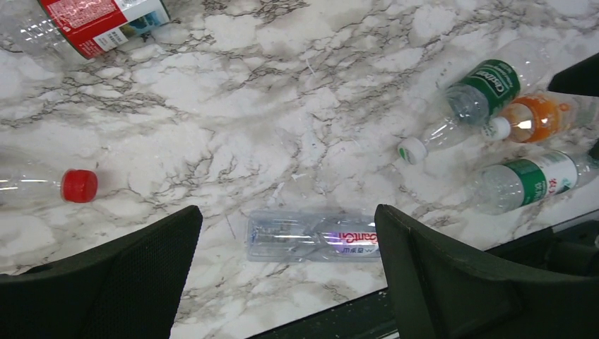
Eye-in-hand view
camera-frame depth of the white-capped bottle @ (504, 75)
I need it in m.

Roughly 0.367m.

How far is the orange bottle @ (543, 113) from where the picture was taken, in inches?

About 15.0in from the camera.

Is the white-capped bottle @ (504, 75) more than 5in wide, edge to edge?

No

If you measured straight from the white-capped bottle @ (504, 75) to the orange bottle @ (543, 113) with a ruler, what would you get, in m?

About 0.074m, straight-line.

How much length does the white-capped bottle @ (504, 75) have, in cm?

My estimate is 22.9cm.

